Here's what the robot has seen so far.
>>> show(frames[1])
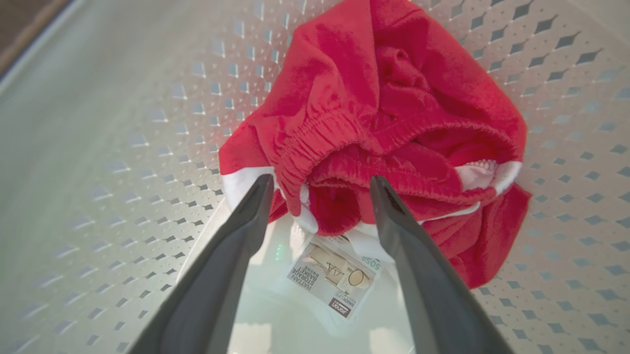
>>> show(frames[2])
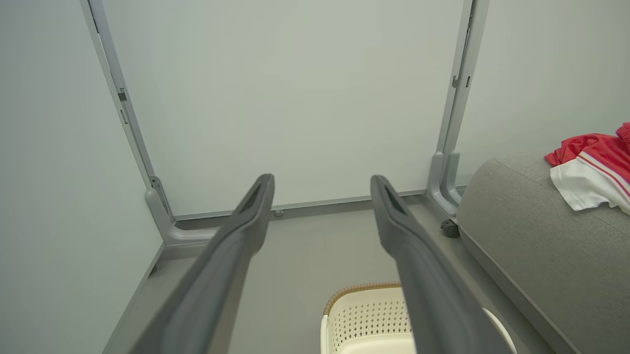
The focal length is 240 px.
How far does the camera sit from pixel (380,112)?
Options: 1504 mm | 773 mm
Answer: 773 mm
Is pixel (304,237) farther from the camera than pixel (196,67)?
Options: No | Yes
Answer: Yes
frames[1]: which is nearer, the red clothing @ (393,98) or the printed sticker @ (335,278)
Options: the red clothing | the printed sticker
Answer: the red clothing
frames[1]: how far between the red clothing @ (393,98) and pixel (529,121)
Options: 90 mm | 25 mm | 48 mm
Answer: 90 mm
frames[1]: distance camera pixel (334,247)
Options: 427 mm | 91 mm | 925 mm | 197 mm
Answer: 197 mm
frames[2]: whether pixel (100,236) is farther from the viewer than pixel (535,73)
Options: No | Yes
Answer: No
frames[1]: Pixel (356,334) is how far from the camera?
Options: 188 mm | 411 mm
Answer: 188 mm
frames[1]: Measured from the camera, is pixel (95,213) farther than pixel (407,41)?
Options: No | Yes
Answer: No
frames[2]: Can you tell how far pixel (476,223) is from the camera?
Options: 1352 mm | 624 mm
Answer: 624 mm
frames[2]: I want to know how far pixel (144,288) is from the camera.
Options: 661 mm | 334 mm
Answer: 661 mm
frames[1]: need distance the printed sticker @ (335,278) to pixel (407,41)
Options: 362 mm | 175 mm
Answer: 175 mm
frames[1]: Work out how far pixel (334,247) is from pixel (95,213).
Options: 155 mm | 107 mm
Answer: 155 mm
